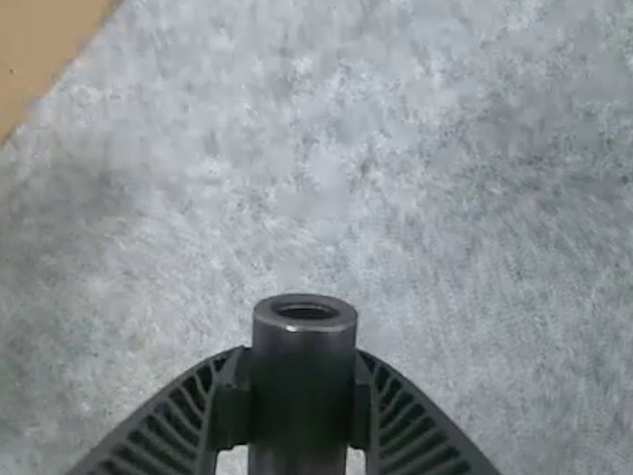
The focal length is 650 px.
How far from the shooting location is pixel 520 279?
0.868ft

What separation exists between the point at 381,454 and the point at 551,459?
0.575 feet

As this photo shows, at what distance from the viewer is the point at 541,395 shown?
0.252 metres

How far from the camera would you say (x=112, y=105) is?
34.2 cm

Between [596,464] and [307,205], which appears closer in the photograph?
[596,464]

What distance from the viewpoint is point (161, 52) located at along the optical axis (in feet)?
1.114

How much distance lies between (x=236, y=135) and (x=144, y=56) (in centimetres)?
7.1

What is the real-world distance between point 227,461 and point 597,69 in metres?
0.232

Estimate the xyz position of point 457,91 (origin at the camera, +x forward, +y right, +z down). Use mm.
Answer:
(288, 63, -65)

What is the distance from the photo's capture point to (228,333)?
0.973 ft

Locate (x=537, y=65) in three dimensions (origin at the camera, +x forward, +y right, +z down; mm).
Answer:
(280, 95, -74)

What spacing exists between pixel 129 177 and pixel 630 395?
24.8cm

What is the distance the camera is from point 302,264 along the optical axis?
29.3 centimetres

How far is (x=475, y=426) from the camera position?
10.12 inches

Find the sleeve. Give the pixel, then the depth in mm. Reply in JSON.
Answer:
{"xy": [305, 333], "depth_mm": 117}

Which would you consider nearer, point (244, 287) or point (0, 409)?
point (244, 287)

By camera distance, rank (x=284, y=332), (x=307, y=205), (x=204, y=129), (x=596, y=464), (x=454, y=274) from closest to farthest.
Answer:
(x=284, y=332) → (x=596, y=464) → (x=454, y=274) → (x=307, y=205) → (x=204, y=129)

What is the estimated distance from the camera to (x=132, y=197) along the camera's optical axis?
0.326 metres
